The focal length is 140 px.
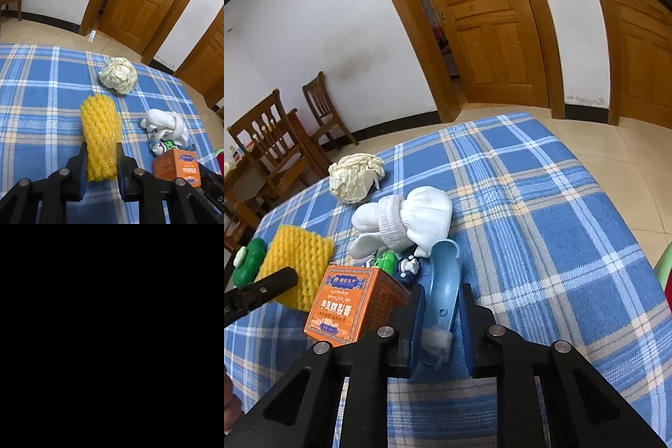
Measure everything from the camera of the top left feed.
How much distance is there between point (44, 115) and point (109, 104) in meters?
0.081

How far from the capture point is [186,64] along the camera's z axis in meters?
1.489

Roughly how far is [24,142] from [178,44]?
1.711 metres

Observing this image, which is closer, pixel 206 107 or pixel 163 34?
pixel 163 34

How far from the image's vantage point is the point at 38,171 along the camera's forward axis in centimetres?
11.1

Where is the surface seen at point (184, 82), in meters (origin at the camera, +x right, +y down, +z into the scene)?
(1.167, -0.471, 1.895)

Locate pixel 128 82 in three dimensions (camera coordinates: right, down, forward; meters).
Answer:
(0.024, -0.044, 0.200)

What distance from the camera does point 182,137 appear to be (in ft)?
0.606

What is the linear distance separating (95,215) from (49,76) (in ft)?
0.644

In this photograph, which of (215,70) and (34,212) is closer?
(34,212)

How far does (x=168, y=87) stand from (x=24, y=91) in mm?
303

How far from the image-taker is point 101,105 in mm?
126

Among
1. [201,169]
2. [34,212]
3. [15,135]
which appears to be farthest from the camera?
[201,169]

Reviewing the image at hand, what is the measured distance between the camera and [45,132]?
0.137 metres

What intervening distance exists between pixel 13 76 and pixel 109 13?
6.276 feet

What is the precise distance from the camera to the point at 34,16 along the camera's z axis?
129.7 centimetres

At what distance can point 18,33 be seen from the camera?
1.092m

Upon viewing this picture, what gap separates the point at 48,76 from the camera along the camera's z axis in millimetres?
185

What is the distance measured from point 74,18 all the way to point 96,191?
178.6cm

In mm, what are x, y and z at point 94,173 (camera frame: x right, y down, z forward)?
(-13, 46, 95)

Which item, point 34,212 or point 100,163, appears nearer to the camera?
point 34,212

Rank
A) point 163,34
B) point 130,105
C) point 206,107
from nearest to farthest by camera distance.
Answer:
1. point 130,105
2. point 163,34
3. point 206,107

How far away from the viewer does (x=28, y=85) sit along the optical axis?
16.3 centimetres
